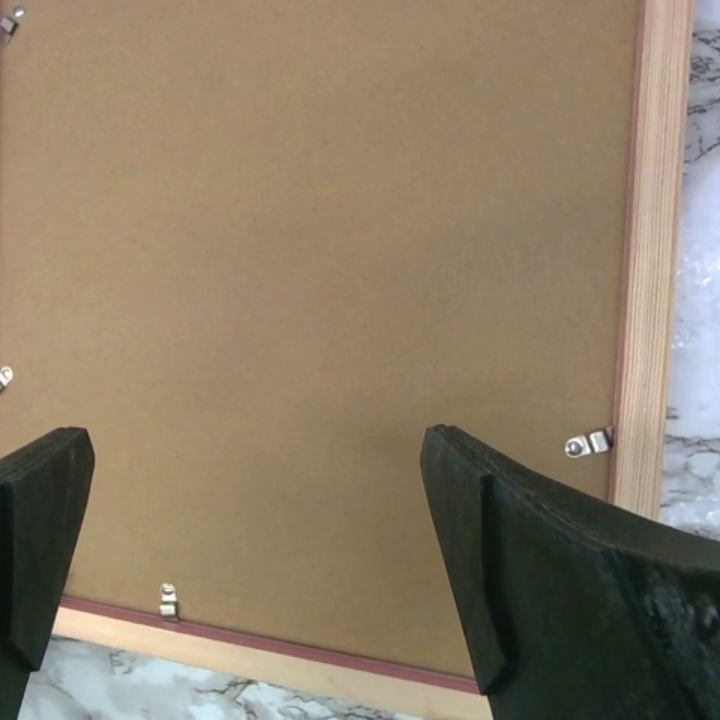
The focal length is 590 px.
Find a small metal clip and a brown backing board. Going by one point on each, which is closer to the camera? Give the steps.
Small metal clip: at (594, 443), depth ≈ 23.6 cm
Brown backing board: at (300, 233), depth ≈ 28.1 cm
Depths: 23.6 < 28.1
Answer: small metal clip
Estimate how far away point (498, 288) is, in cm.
25.0
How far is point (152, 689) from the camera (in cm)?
34.1
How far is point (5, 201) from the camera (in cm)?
35.1
